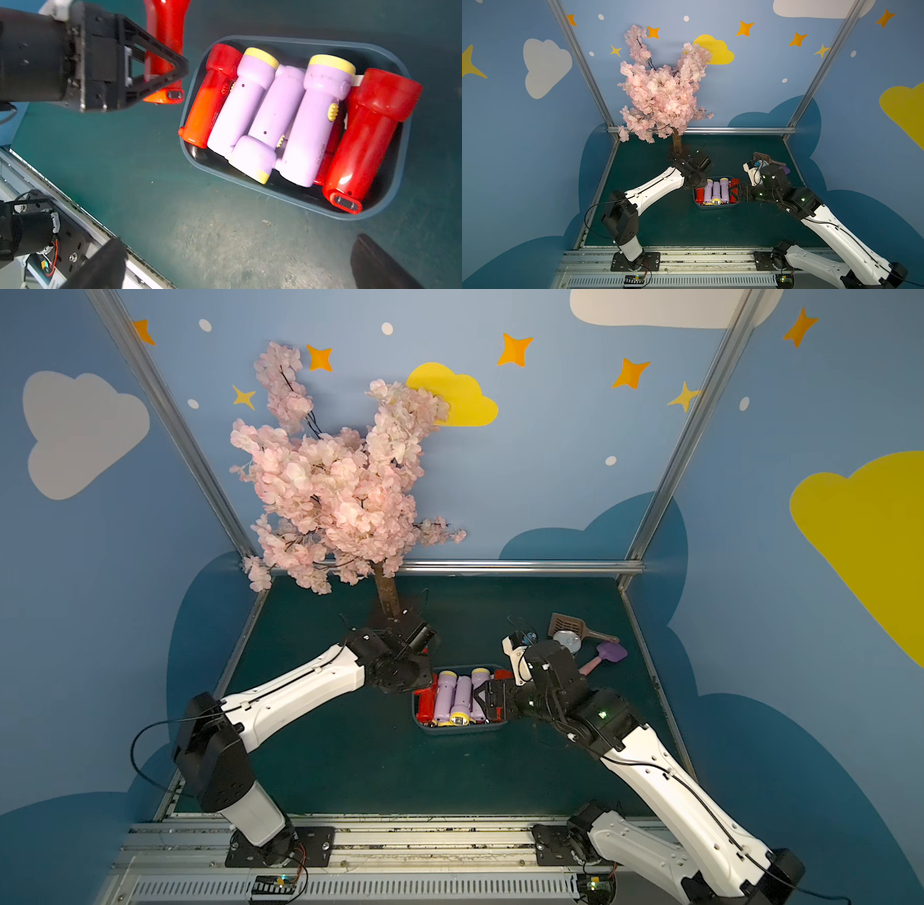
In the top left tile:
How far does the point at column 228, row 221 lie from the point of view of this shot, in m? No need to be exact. 0.35 m
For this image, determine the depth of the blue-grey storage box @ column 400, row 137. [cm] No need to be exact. 23 cm
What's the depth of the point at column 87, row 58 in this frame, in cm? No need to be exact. 16 cm
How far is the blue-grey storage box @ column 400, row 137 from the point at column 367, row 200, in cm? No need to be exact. 6 cm
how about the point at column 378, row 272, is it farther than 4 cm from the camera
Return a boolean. true
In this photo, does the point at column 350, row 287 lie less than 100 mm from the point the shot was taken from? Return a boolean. false
